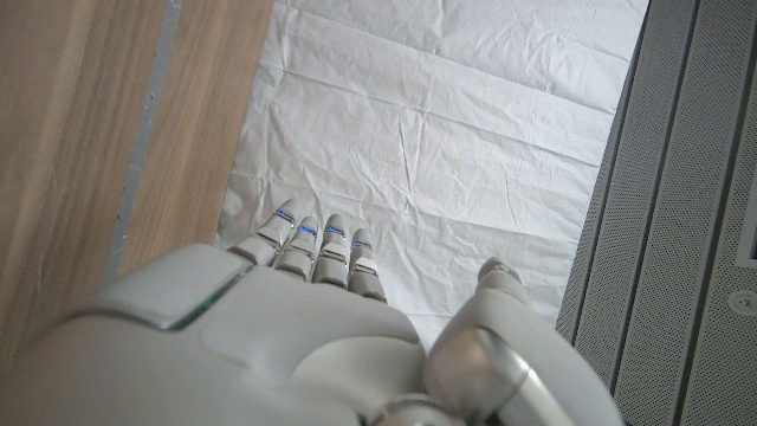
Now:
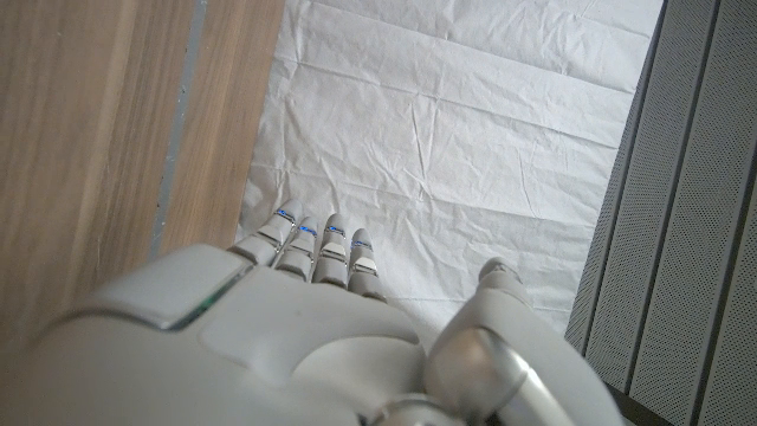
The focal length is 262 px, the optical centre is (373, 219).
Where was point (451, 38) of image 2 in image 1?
[439, 53]
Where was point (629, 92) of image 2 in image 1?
[610, 113]
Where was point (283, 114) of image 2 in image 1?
[267, 121]
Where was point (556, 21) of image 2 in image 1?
[541, 42]
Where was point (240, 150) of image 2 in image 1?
[219, 158]
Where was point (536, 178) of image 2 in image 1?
[521, 193]
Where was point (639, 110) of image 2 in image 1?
[619, 129]
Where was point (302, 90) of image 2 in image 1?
[287, 98]
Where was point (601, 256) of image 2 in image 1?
[584, 269]
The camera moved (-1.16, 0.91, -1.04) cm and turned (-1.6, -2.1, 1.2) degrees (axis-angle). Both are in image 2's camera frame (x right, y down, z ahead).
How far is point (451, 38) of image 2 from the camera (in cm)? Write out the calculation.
In image 1: (439, 53)
Lens distortion: small, but non-square pixels can throw off triangulation
Depth: about 55.6 cm
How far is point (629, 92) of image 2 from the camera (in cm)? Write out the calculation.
In image 1: (610, 113)
Lens distortion: small, but non-square pixels can throw off triangulation
Depth: about 63.6 cm
